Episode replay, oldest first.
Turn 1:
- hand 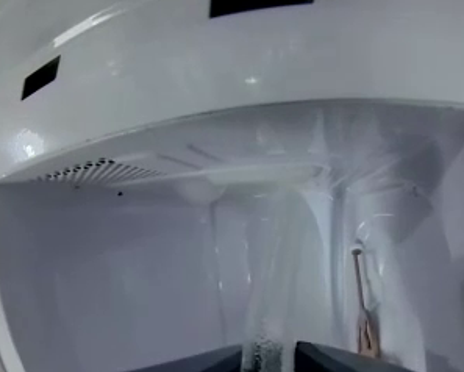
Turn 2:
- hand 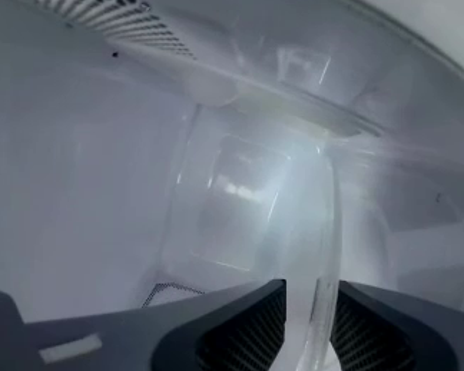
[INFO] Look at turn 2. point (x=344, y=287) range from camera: 0.08 meters
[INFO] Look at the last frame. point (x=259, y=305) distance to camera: 0.08 meters
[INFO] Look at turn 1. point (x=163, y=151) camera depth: 0.10 meters
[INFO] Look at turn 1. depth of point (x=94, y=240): 0.14 meters
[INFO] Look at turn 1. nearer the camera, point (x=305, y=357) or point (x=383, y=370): Point (x=383, y=370)
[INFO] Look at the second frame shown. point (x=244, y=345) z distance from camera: 0.07 meters
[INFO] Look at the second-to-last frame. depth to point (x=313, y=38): 0.05 meters
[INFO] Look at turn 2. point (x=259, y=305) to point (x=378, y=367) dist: 0.05 meters
